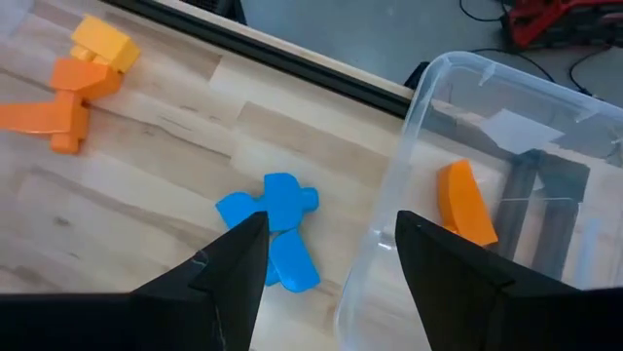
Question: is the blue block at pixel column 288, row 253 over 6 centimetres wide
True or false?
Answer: false

